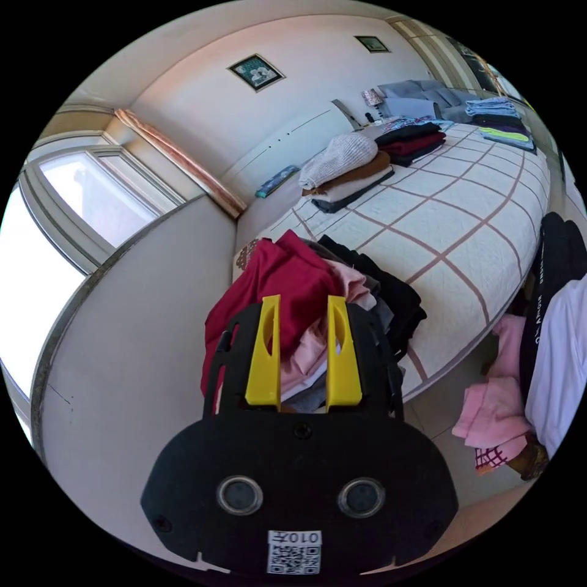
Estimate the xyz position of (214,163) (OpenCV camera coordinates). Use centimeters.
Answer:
(-99.3, -165.4, 156.6)

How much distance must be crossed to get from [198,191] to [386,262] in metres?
2.059

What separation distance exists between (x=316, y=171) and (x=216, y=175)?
1.868 meters

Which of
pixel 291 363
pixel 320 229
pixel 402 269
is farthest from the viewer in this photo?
pixel 320 229

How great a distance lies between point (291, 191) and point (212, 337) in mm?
1294

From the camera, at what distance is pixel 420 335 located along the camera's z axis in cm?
26.5

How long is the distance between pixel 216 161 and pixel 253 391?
2465mm

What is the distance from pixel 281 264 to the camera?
11.93 inches

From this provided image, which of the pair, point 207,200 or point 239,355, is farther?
point 207,200

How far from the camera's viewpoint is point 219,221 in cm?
142.6

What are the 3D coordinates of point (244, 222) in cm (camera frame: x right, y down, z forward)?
(-49.0, -73.5, 152.3)

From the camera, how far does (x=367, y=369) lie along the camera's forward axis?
71mm

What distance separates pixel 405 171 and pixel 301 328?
2.742 ft

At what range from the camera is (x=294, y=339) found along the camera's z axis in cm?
21.2

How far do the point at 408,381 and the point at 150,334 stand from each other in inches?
25.98

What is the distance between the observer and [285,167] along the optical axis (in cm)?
178.9

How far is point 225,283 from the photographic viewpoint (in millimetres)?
923

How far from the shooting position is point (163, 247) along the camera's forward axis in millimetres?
678

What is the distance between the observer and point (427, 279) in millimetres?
305

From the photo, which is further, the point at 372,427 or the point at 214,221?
the point at 214,221

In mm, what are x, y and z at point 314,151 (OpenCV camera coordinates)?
(242, -1884, 1703)

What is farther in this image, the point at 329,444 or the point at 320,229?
the point at 320,229

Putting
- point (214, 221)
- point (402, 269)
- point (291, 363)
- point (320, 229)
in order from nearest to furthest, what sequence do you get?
point (291, 363), point (402, 269), point (320, 229), point (214, 221)
